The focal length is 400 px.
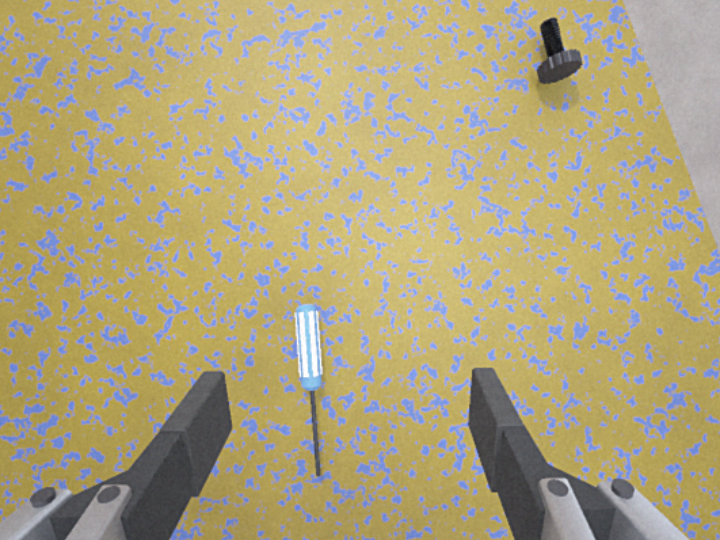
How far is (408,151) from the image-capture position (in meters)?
0.299

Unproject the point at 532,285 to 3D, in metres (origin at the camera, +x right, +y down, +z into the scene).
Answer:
(0.126, 0.012, 0.289)

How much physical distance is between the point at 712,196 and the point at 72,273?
687 millimetres

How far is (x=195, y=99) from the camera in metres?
0.306

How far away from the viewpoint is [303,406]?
0.288 m

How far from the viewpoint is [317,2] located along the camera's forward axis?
30.8 cm

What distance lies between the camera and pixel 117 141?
12.00 inches

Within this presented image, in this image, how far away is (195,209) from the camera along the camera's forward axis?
300 mm

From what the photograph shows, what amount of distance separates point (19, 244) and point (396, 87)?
29.5 centimetres

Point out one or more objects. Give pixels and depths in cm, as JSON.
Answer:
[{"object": "bolt", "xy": [557, 57], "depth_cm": 27.3}, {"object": "screwdriver", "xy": [309, 362], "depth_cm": 27.5}]

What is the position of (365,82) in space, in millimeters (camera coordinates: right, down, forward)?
(5, -138, 303)

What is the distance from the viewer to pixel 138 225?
0.984 ft

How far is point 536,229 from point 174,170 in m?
0.267

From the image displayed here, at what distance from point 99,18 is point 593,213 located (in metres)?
0.390

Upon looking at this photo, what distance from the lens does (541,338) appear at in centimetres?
28.6
